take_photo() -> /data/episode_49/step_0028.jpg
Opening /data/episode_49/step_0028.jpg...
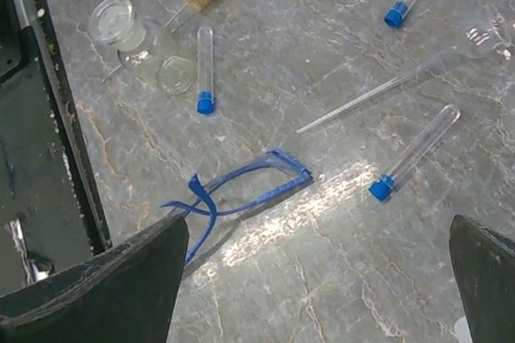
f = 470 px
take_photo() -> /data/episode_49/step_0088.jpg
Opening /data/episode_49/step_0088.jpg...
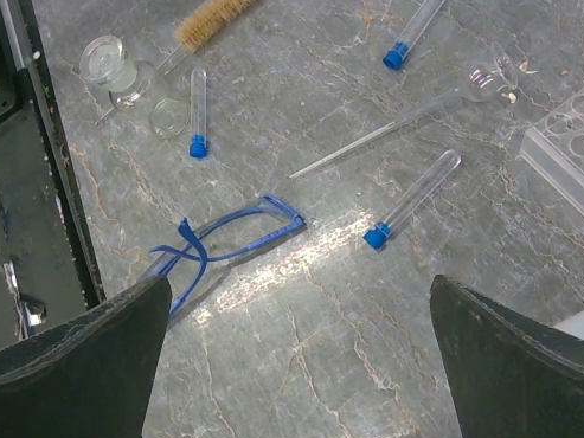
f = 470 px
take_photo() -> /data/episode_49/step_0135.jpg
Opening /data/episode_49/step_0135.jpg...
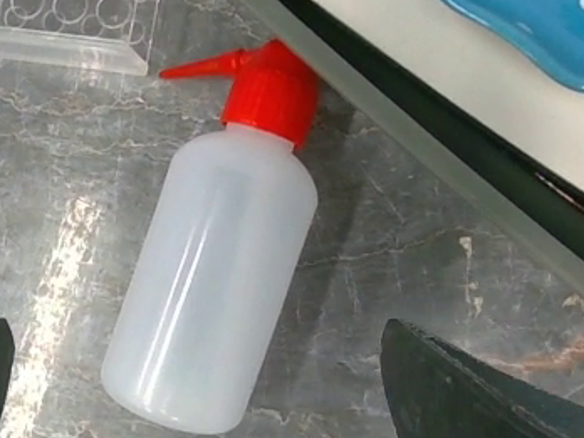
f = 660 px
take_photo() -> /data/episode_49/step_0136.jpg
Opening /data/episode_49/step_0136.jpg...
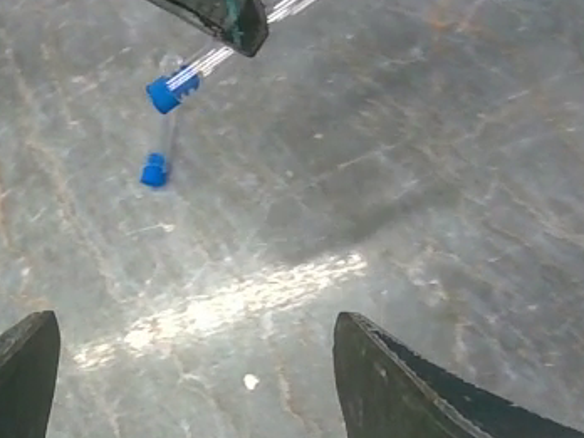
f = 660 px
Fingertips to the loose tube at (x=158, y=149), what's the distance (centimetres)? 25.2 centimetres
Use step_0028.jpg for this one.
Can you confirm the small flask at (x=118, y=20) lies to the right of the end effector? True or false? False
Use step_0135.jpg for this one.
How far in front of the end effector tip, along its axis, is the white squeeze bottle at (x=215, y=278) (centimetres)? 6.2 centimetres
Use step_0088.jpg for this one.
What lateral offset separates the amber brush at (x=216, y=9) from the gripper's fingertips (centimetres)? Left 7.4 centimetres
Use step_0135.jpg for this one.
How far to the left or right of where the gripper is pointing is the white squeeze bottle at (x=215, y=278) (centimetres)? Right 0.7 centimetres
